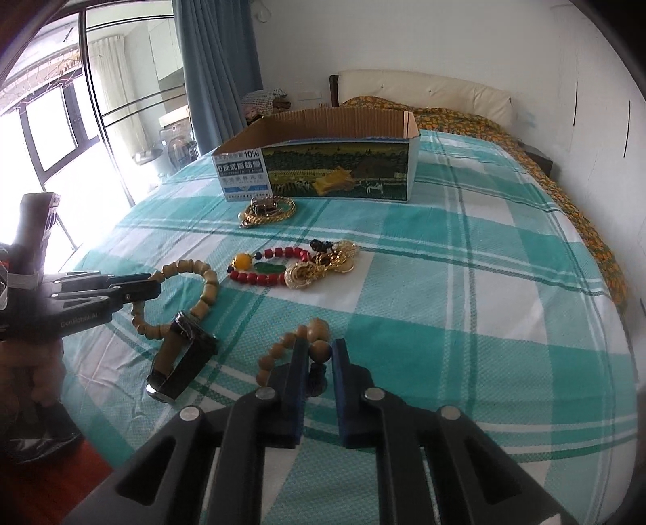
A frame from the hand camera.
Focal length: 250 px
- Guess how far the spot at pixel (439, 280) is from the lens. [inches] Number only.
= 7.9
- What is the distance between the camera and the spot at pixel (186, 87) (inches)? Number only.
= 47.0
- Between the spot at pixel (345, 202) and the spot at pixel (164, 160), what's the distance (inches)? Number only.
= 114.7
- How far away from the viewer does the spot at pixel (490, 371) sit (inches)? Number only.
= 5.3
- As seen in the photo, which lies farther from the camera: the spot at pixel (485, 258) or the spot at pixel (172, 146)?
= spot at pixel (172, 146)
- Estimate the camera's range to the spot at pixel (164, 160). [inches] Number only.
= 87.0
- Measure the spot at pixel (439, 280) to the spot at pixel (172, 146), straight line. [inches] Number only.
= 112.1
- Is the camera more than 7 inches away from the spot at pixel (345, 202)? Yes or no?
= yes
